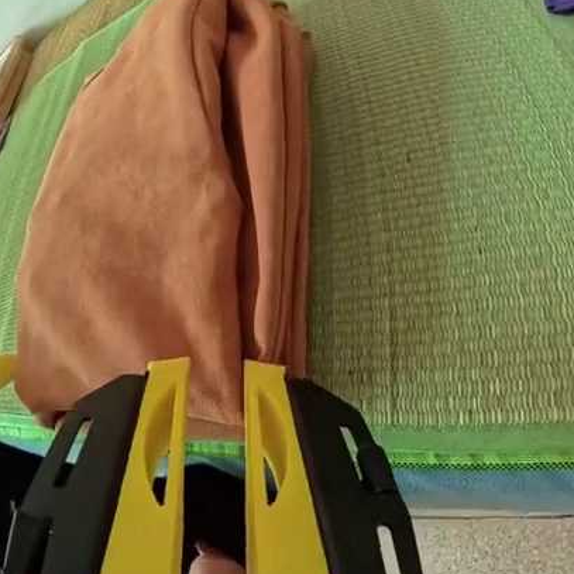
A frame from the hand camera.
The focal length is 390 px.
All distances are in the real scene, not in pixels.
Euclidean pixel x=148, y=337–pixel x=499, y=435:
8.7 in
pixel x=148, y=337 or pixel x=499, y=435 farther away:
pixel x=148, y=337
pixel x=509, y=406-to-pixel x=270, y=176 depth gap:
2.1 in
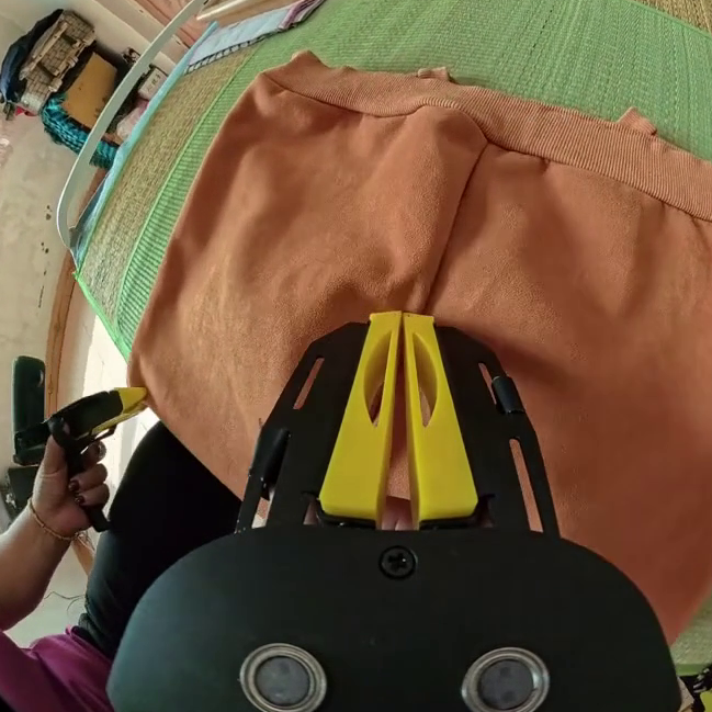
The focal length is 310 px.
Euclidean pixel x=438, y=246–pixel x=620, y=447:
6.9 in
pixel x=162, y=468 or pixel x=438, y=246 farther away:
pixel x=162, y=468
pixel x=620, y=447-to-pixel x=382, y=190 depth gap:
2.9 in
